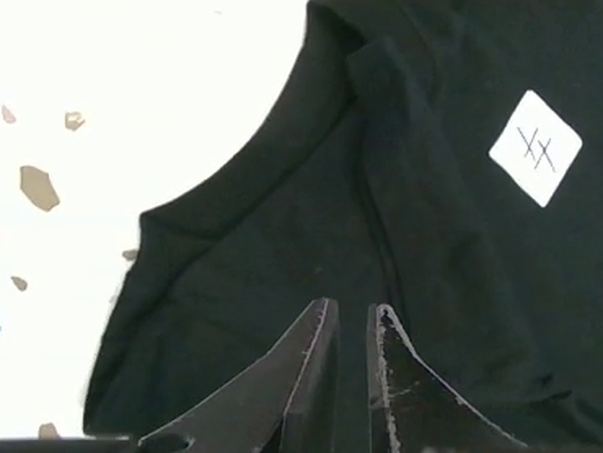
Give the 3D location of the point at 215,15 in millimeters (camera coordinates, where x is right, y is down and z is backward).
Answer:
(-39, -97, -297)

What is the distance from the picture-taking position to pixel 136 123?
28.9cm

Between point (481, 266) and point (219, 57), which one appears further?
point (481, 266)

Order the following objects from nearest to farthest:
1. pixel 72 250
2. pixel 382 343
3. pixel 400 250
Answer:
pixel 382 343 → pixel 72 250 → pixel 400 250

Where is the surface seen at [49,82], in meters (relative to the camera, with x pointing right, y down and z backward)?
(-0.104, -0.061, -0.279)

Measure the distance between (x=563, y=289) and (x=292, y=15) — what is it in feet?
0.705

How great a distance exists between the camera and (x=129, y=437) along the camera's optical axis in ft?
0.939

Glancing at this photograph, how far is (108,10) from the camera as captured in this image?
28.4 centimetres

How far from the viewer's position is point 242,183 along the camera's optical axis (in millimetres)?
301

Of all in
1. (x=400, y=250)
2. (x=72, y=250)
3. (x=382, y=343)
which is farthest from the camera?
(x=400, y=250)

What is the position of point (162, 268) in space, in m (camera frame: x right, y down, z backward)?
(-0.061, 0.018, -0.292)

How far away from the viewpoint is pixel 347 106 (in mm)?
311

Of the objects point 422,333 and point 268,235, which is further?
point 422,333

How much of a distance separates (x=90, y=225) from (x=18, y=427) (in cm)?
8.8

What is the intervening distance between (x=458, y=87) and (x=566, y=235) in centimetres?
11.0

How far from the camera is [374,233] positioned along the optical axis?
31.5 cm

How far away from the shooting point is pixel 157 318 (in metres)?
0.291

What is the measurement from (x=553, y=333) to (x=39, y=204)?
27.4 centimetres

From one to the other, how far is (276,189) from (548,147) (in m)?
0.162

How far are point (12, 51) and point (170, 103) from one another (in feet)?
0.212

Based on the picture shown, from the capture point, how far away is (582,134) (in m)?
0.357

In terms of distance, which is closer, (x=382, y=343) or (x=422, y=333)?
(x=382, y=343)

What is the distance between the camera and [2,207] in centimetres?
27.6
